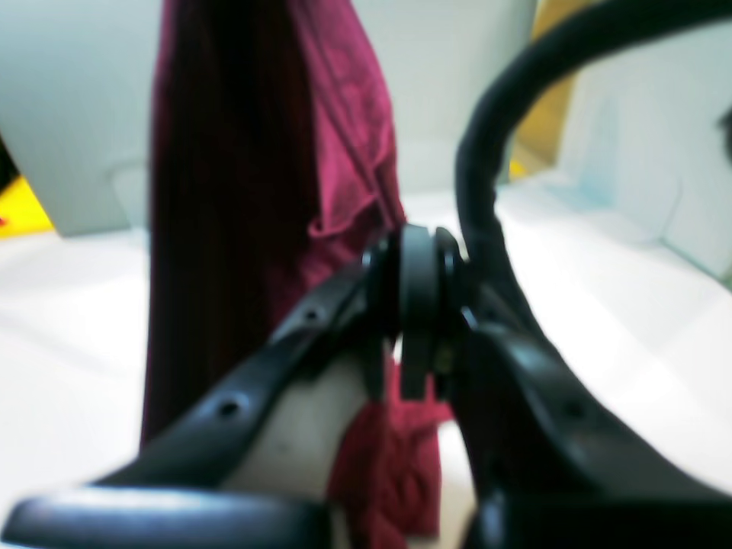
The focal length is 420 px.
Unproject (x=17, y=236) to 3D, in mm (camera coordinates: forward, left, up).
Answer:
(718, 560, 61)

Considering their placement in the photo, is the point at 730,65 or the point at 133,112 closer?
the point at 730,65

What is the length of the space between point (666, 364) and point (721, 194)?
0.23 metres

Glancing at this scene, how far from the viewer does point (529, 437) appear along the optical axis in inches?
2.46

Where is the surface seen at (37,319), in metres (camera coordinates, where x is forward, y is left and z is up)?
(0.541, 0.400, -0.056)

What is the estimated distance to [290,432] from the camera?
6.9cm

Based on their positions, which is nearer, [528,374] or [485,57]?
[528,374]

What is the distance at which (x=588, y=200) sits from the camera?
66.6 centimetres

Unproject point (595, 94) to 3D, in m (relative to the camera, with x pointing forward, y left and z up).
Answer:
(0.624, -0.363, 0.284)

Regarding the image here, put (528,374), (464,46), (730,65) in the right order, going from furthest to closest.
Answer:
(464,46), (730,65), (528,374)

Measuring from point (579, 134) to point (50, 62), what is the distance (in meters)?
0.76

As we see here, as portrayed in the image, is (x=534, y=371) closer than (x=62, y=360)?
Yes

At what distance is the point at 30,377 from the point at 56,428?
0.09 metres

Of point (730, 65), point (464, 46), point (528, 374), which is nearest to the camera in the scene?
point (528, 374)

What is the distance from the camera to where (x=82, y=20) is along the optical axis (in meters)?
0.52

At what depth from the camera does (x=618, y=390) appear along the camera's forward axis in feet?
1.22

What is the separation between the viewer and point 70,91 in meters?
0.56

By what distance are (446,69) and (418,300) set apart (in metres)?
0.60

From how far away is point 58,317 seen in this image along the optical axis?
1.773 ft

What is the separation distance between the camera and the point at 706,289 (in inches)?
18.55

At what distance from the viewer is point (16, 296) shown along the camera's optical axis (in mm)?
584

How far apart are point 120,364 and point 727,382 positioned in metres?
0.62

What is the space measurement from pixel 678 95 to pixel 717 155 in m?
0.09
